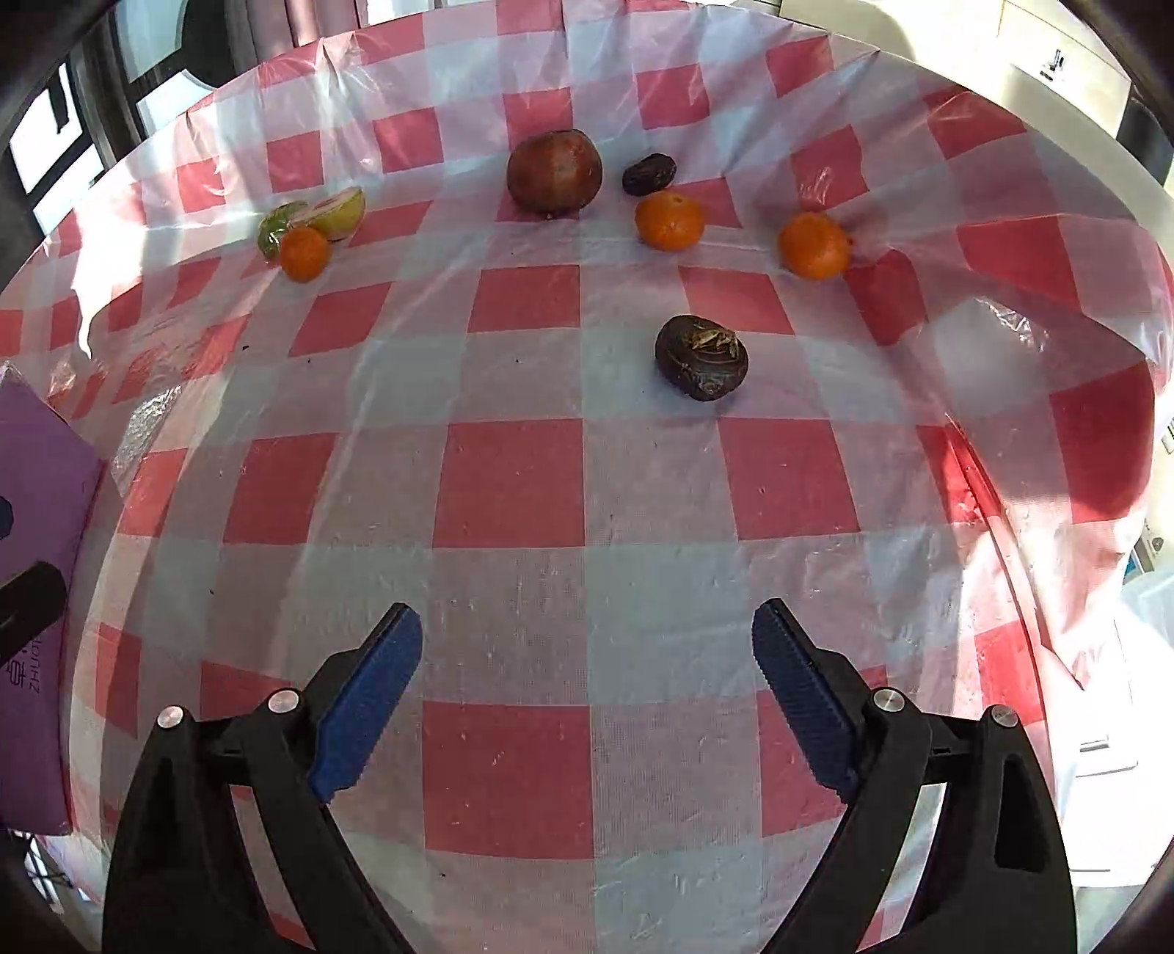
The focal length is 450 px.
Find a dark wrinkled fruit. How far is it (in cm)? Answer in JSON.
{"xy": [703, 358], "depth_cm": 17.7}
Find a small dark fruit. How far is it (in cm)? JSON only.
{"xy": [648, 175], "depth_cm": 26.4}
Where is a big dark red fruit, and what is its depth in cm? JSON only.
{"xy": [555, 173], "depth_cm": 23.1}
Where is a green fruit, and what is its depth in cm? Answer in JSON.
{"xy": [279, 224], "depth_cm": 25.0}
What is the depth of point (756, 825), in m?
0.114
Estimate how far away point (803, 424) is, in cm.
18.7
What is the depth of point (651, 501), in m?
0.170
